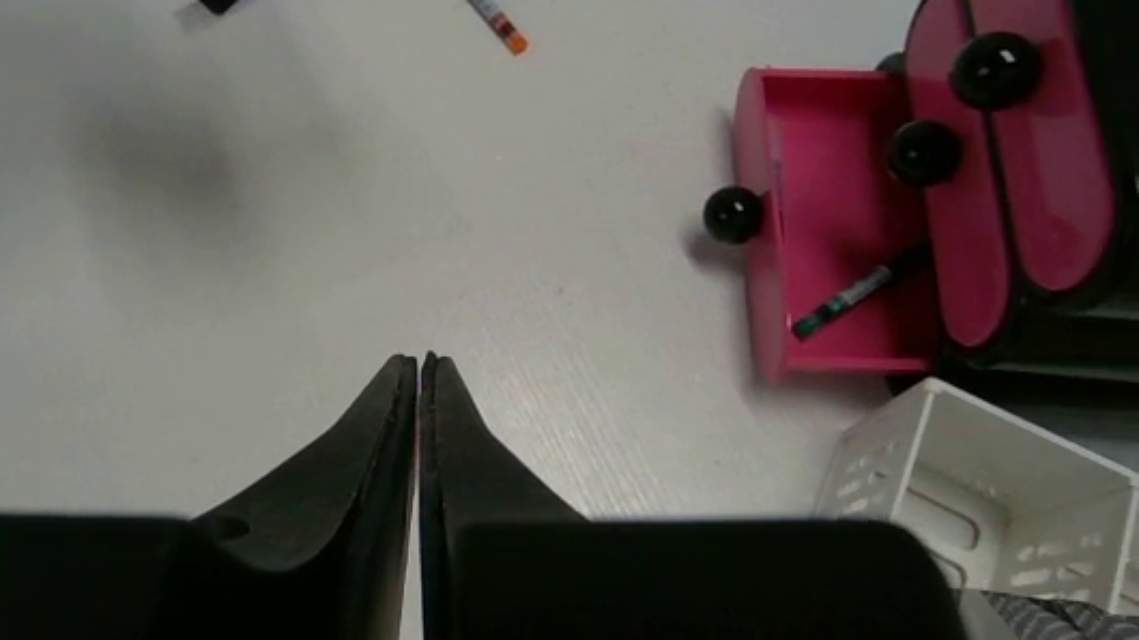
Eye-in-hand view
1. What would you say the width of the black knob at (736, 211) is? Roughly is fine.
3 centimeters.
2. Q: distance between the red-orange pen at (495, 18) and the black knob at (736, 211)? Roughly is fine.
20 centimeters.
